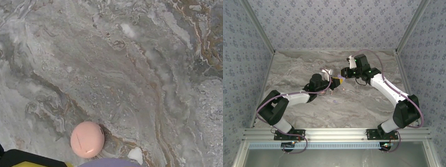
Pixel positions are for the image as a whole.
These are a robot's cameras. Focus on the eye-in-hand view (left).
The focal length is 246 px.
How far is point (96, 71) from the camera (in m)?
0.373
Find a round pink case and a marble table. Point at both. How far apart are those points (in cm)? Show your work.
Round pink case: at (86, 139), depth ≈ 32.5 cm
Marble table: at (163, 31), depth ≈ 33.2 cm
Difference in the image plane ≈ 17.8 cm
Depth difference = 33.2 − 32.5 = 0.7 cm
Distance = √(difference in the image plane² + depth difference²) = √(17.8² + 0.7²) = 17.8 cm
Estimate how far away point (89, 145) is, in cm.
32.0
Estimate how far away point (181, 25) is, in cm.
32.0
